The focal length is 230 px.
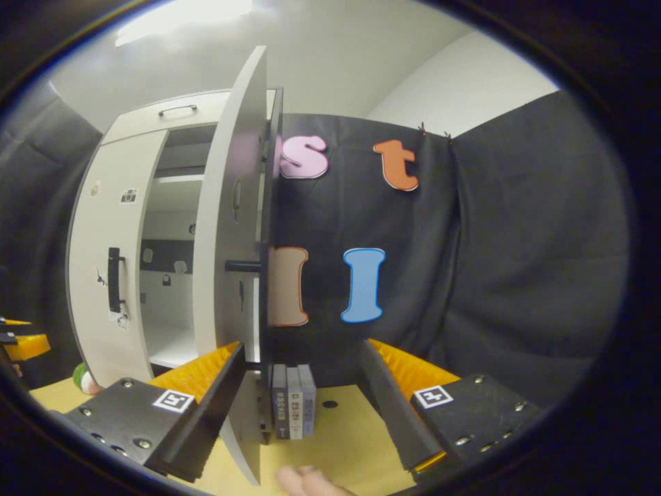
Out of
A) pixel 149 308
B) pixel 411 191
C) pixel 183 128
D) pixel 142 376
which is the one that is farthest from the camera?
pixel 411 191

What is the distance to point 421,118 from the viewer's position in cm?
108.1

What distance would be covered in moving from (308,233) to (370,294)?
0.316 m

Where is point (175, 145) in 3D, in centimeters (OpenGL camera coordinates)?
(-37.4, 30.1, -39.4)

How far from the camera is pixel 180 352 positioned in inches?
13.62

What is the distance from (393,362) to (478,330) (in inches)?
30.61

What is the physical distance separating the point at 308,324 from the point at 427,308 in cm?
46.3

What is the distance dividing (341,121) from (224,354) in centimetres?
98.4

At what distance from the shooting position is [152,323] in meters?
0.506

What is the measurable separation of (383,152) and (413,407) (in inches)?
36.34

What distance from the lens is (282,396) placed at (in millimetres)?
390

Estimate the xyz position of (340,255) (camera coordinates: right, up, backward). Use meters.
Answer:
(0.034, -0.027, -0.731)

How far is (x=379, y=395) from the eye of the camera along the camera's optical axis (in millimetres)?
103

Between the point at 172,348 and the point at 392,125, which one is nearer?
the point at 172,348

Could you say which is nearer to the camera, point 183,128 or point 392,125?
point 183,128

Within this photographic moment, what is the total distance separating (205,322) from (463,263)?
878 mm

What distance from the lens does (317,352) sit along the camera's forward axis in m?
0.690

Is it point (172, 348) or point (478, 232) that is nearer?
point (172, 348)

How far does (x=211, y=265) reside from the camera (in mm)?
151

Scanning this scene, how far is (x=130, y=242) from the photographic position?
28.1 centimetres

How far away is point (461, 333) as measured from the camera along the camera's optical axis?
698mm

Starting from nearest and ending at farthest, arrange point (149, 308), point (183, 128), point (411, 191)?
point (183, 128) < point (149, 308) < point (411, 191)

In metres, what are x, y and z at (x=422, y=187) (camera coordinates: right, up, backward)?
(0.380, 0.276, -0.817)
